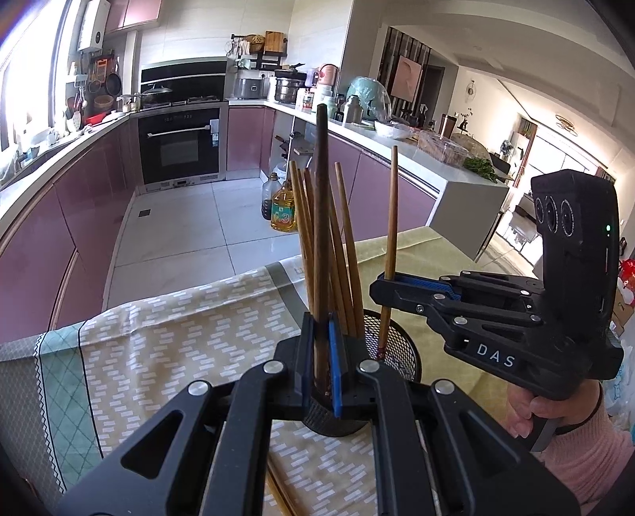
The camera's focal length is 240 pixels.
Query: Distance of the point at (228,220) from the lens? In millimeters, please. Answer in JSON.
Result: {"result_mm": 1702}
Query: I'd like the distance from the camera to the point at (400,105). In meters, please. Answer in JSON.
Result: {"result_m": 3.06}
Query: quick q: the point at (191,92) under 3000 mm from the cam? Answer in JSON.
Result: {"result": true}
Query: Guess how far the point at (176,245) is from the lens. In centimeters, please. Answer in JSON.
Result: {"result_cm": 140}
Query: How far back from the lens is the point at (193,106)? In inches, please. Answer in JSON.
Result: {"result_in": 62}
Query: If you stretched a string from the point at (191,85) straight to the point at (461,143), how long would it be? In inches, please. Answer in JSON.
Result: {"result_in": 104}
